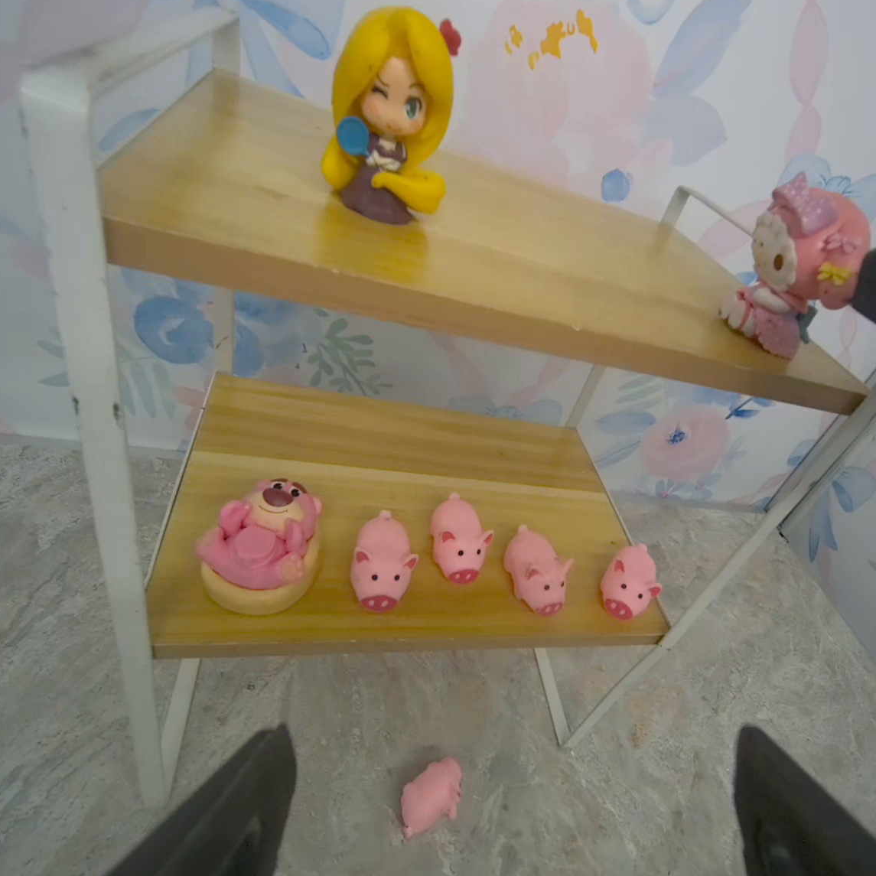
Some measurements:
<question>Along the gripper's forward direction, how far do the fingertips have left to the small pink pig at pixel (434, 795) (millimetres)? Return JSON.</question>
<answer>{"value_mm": 146}</answer>
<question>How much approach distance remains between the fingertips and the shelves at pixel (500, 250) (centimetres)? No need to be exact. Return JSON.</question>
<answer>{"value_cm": 15}</answer>
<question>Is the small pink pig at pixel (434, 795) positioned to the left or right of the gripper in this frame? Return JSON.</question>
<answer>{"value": "left"}</answer>
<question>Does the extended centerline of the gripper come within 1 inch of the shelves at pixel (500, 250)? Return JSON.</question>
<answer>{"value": false}</answer>
